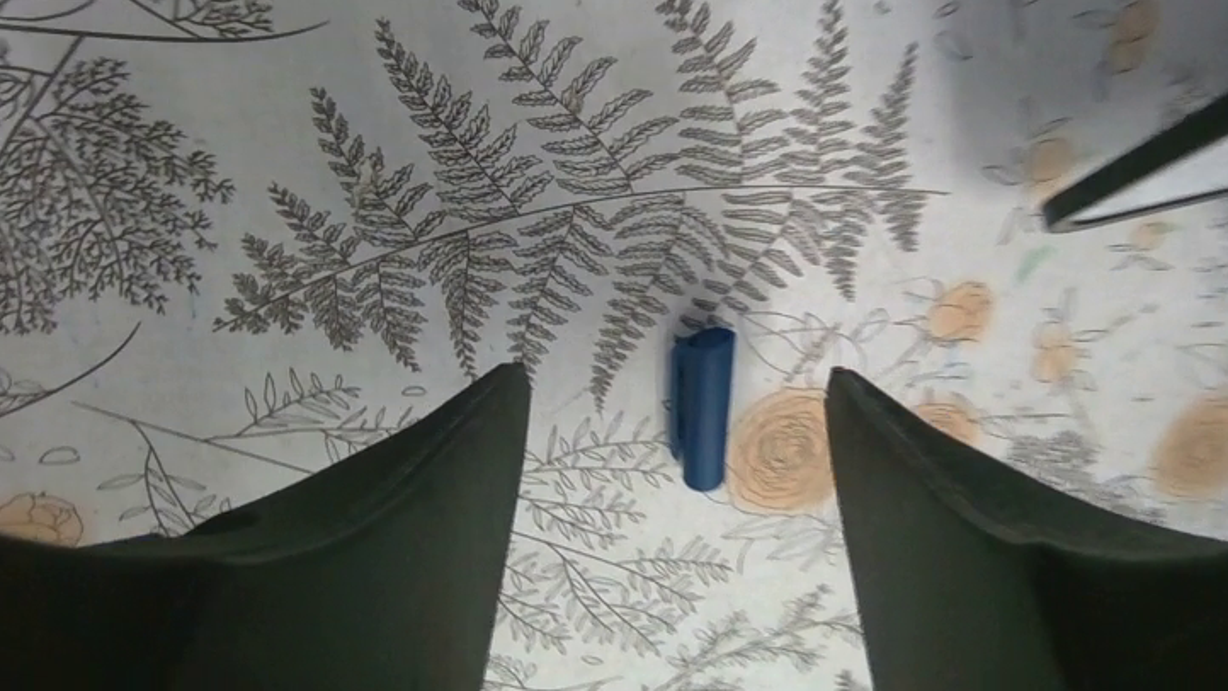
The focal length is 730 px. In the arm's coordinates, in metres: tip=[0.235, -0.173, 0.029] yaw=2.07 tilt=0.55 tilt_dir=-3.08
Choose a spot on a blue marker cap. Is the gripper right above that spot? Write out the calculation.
Blue marker cap: at (704, 349)
Spot straight below the gripper: (653, 331)
Error right in the image ≈ 0.010 m
Error up in the image ≈ -0.002 m
Image right, in the arm's axes = (cos(yaw), sin(yaw)) = (cos(2.07), sin(2.07)) = (-0.479, 0.878)
Image up, in the arm's axes = (-sin(yaw), cos(yaw)) = (-0.878, -0.479)
Move = error right × image right + error up × image up = 0.010 × (-0.479, 0.878) + (-0.002) × (-0.878, -0.479) = (-0.003, 0.010) m
Goal = tip + move = (0.235, -0.173) + (-0.003, 0.010) = (0.232, -0.163) m
Length of the move = √((-0.003)² + 0.010²) = 0.010 m
Lined up (within 0.02 m)? 0.010 < 0.02, so yes
